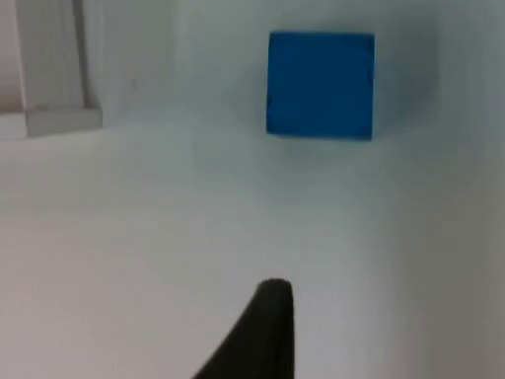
From the viewpoint of this photo, the blue block is 0.278 m away.
The real-world width of the blue block is close to 0.049 m.
